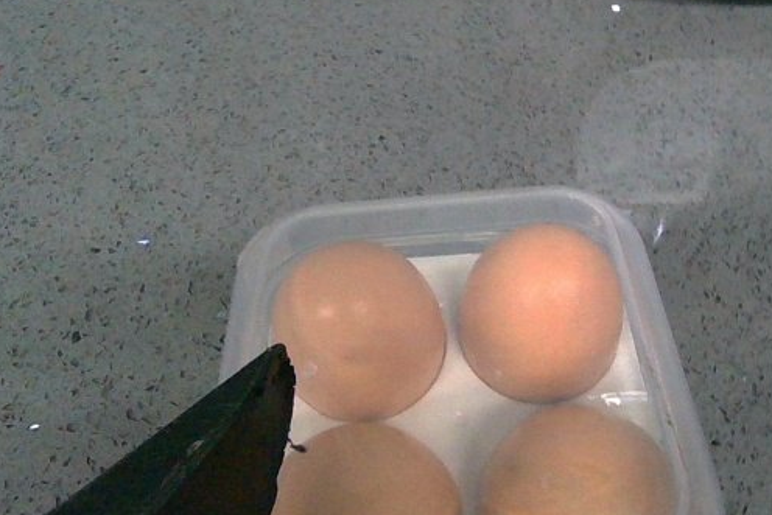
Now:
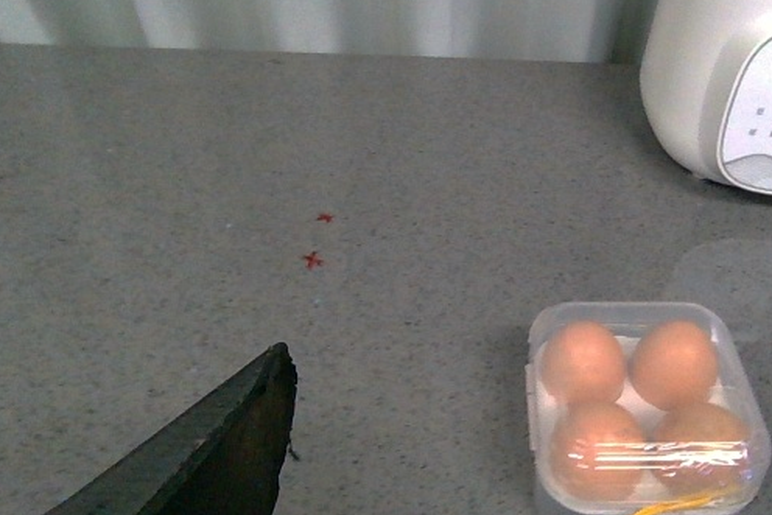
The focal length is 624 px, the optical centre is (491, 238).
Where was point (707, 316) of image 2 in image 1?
[599, 217]
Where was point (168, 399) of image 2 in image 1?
out of view
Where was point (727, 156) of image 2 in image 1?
out of view
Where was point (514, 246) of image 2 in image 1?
[309, 96]
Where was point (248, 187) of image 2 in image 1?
out of view
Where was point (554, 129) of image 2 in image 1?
out of view
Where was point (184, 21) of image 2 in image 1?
out of view
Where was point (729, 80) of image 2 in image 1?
out of view
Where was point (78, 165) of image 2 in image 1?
out of view
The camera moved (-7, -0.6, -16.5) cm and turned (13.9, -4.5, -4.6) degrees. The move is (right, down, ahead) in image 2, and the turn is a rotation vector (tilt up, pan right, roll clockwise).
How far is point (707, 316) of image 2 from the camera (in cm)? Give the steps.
Match in image 1: (599, 217)
Lens distortion: small
Corrected for the turn = (599, 217) rotated by (-13.9, 4.5, 4.6) degrees = (649, 382)
Parallax in y = 382 - 316 = 66 px
Pixels from centre = 382 - 238 = 144 px
Depth = (focal length * move down - pixels from centre * move ahead) / parallax = (624 * (-0.6) - 144 * (-16.5)) / 66 = (-374.4 - (-2376)) / 66 = 2001.6 / 66 = 30.3 cm
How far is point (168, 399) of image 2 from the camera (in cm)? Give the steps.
Match in image 1: out of view, so can't triangulate
Estimated depth: about 32.6 cm
